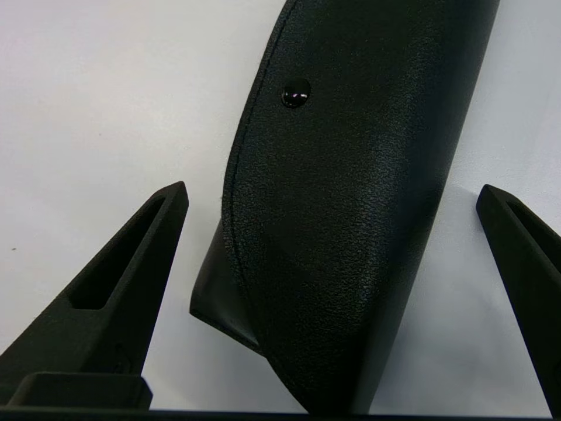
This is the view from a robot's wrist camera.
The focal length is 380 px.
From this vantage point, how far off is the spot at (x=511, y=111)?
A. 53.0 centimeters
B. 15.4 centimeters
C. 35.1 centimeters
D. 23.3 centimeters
B.
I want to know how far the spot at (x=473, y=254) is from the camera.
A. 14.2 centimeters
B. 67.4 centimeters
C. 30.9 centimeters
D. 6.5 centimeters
A.
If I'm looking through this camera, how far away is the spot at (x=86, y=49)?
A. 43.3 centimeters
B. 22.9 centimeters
B.
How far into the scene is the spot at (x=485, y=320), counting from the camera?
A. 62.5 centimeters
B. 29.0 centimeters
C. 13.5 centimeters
C.
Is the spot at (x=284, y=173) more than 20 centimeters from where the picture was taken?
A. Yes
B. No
B.
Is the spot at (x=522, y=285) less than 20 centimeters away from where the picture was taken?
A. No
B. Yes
B.
